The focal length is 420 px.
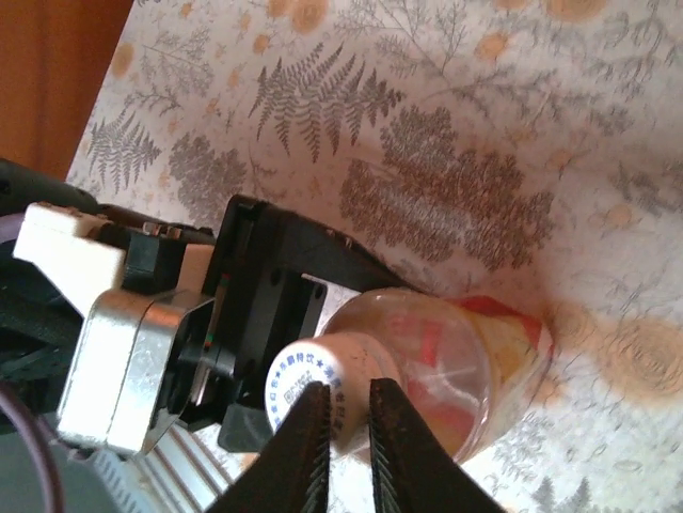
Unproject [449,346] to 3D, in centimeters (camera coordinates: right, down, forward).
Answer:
(3.4, 2.7, 13.2)

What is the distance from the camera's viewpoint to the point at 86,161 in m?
0.536

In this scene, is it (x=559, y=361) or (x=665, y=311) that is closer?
(x=665, y=311)

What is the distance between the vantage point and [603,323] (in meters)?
0.228

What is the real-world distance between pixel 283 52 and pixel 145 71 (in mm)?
216

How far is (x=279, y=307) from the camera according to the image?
0.179m

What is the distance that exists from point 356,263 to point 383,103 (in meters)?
0.200

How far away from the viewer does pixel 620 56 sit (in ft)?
0.779

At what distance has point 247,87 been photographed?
395mm

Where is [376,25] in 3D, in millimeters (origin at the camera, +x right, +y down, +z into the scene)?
(26, -186, 327)

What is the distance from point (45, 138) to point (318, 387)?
0.670 metres

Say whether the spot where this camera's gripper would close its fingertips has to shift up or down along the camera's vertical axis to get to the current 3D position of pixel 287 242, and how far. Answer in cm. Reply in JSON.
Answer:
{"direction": "up", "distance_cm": 3.9}

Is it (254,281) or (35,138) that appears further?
(35,138)

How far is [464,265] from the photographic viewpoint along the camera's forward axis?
0.271 meters

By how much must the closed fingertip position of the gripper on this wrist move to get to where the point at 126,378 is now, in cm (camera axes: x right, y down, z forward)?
(-5.6, -0.2, 0.7)

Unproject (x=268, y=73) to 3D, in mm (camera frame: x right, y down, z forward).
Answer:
(-69, -173, 382)

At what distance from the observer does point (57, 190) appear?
0.162 meters

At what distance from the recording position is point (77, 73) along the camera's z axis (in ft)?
1.856

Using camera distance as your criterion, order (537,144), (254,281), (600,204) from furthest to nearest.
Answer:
(537,144), (600,204), (254,281)

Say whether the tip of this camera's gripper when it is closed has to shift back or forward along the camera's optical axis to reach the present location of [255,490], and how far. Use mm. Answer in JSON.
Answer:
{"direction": "back", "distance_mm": 43}

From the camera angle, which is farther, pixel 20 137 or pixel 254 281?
pixel 20 137

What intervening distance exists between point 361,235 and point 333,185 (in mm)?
49

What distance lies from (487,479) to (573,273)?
13.4 cm

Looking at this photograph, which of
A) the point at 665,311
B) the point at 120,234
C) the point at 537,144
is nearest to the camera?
the point at 120,234

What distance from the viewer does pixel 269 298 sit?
0.557 feet

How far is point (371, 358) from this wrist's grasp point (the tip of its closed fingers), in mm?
12

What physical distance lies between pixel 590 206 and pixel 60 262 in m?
0.255
